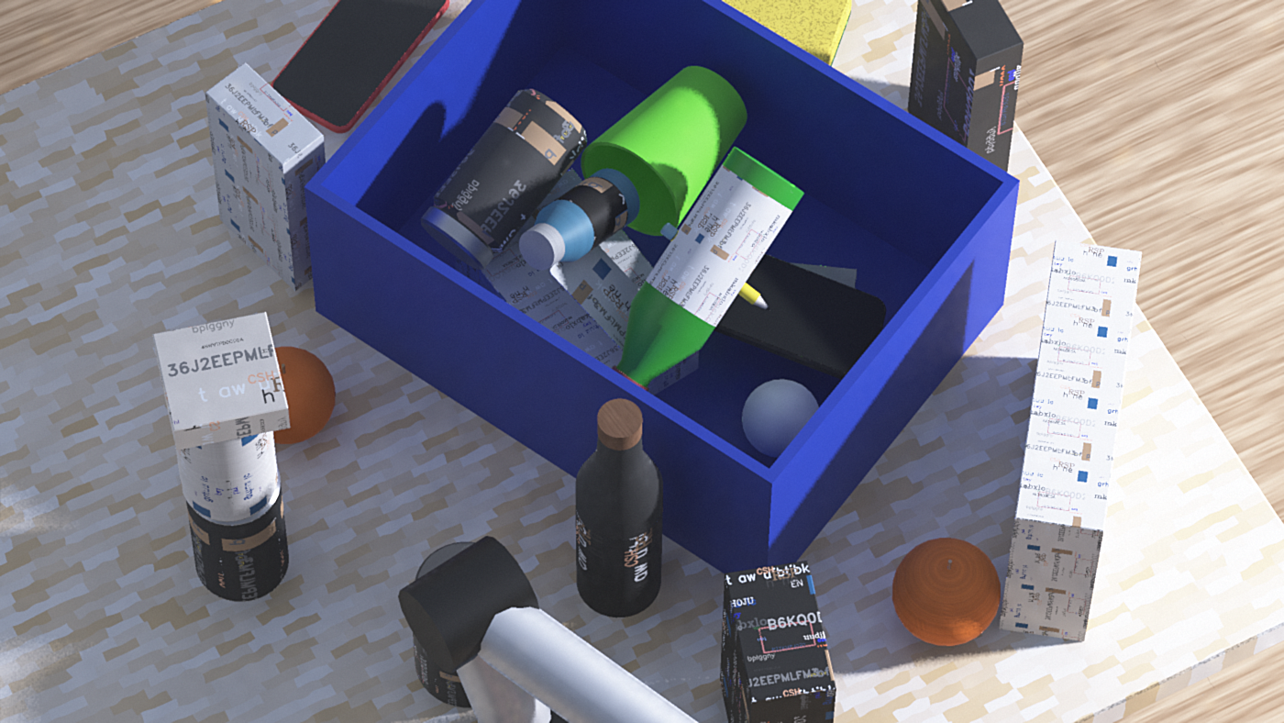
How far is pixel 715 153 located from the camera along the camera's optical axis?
3704 millimetres

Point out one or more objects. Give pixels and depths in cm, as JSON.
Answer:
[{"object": "card", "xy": [599, 291], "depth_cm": 365.5}, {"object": "ball", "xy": [777, 415], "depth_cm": 365.7}]

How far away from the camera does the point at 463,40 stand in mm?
3700

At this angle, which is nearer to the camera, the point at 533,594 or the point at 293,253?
the point at 533,594

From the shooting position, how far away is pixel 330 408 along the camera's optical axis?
144.82 inches

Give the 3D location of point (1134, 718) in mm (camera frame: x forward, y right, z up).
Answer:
(4301, 409, -297)

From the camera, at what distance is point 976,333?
374.6 cm

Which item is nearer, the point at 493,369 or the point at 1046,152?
the point at 493,369

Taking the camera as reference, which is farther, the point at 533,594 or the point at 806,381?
the point at 806,381

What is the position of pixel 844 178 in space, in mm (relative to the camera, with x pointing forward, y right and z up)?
(3759, 147, 133)

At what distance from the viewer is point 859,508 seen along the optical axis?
144.99 inches

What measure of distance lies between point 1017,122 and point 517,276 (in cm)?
100.2

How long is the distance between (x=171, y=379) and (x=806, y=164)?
1.911ft

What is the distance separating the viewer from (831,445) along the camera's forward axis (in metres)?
3.574

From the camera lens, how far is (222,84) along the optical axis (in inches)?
143.90

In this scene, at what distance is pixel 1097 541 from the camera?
137.92 inches

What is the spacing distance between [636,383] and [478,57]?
0.944 ft

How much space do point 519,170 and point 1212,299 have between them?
102.8cm
